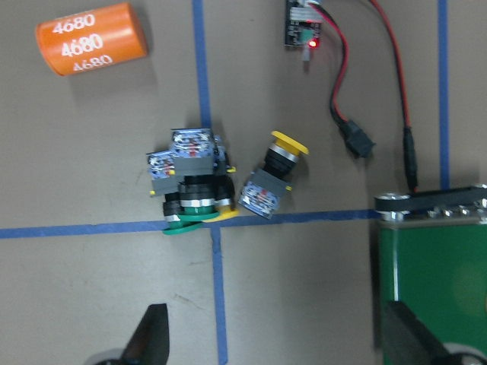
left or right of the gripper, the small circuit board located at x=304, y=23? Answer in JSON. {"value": "right"}
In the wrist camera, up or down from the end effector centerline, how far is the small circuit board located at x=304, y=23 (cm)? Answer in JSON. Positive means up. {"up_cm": 19.0}
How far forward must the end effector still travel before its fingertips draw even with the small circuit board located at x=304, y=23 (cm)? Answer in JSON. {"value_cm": 20.1}
